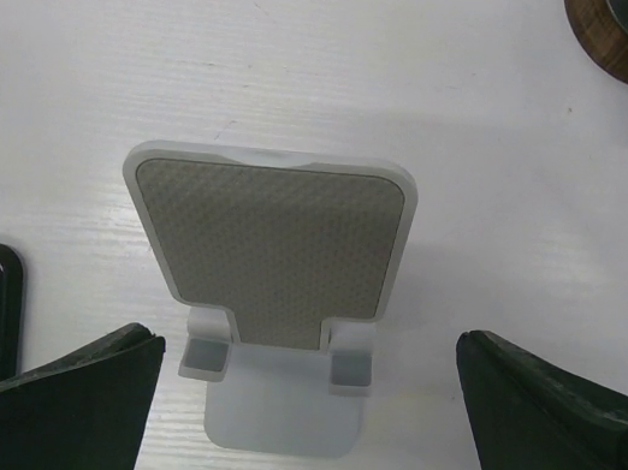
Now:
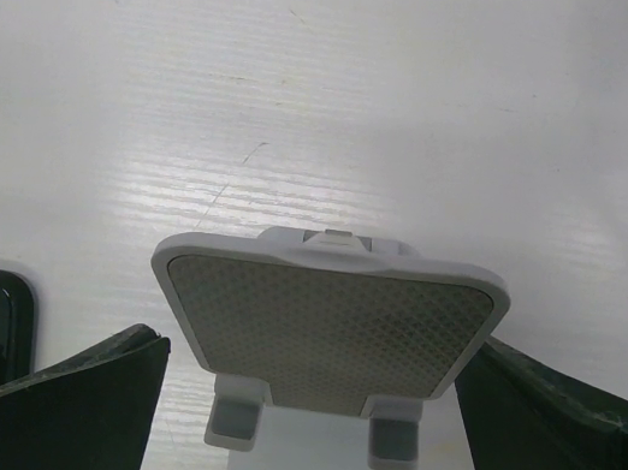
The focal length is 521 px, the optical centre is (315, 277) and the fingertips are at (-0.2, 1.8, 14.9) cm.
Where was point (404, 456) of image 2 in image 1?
[361, 382]
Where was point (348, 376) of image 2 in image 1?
[300, 295]
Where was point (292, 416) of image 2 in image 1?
[259, 352]
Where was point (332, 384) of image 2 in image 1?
[288, 304]
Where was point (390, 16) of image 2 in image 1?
[345, 7]
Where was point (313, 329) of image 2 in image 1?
[262, 235]
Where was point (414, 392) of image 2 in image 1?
[360, 311]
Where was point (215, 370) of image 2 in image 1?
[186, 300]
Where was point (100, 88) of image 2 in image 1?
[83, 75]
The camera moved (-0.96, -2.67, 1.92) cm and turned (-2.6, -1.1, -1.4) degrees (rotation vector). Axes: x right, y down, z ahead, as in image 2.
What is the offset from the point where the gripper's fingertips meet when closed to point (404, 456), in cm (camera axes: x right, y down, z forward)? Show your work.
Match in image 1: (361, 382)
Lens distortion: small
Without the rotation = (361, 382) rotated by (2.6, 1.1, 1.4) degrees = (368, 359)
Shift in y = 359 - 456 = -97 px
Pixels from centre = 359 - 277 = 82 px
Depth = (focal length * move down - pixels from centre * move ahead) / shift = (521 * (-2.67) - 82 * 1.92) / (-97) = (-1391.07 - 157.44) / (-97) = -1548.51 / (-97) = 16.0 cm
Right of the camera = (x - centre x) * depth / focal length = (404 - 315) * 16.0 / 521 = 2.7 cm
Down from the camera = (y - centre y) * depth / focal length = (456 - 277) * 16.0 / 521 = 5.5 cm
Offset = (right, down, depth) - fingertips = (2.7, 5.5, 16.0) - (-0.2, 1.8, 14.9) = (2.9, 3.7, 1.1) cm
Between the fingers? no
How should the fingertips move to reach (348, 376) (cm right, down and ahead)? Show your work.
Match in image 1: (300, 295)
Lens distortion: small
Without the rotation = (300, 295) rotated by (2.6, 1.1, 1.4) degrees = (310, 271)
Shift in y = 271 - 376 = -105 px
Pixels from centre = 271 - 277 = -6 px
Depth = (focal length * move down - pixels from centre * move ahead) / shift = (521 * (-2.67) - (-6) * 1.92) / (-105) = (-1391.07 - (-11.52)) / (-105) = -1379.55 / (-105) = 13.1 cm
Right of the camera = (x - centre x) * depth / focal length = (348 - 315) * 13.1 / 521 = 0.8 cm
Down from the camera = (y - centre y) * depth / focal length = (376 - 277) * 13.1 / 521 = 2.5 cm
Offset = (right, down, depth) - fingertips = (0.8, 2.5, 13.1) - (-0.2, 1.8, 14.9) = (1.0, 0.7, -1.8) cm
Between the fingers? yes
